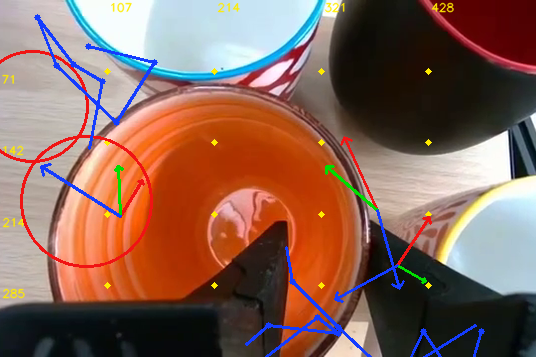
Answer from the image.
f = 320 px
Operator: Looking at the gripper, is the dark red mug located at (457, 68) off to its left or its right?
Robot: Right.
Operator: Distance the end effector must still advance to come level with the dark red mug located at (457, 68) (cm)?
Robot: 1.6 cm.
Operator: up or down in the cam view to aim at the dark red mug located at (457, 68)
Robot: Up.
